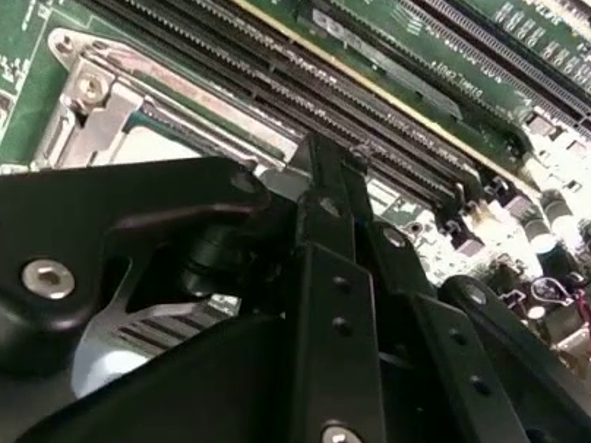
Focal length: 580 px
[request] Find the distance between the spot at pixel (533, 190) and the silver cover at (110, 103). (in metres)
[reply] Around 0.125 metres
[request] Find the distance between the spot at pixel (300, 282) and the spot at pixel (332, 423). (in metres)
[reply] Around 0.027 metres
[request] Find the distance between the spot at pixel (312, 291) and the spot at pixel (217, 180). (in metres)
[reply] Around 0.032 metres
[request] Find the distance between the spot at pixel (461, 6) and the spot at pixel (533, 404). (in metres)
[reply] Around 0.095 metres
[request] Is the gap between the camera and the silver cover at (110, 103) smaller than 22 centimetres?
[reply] Yes
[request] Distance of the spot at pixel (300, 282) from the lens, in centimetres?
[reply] Around 9.0 centimetres
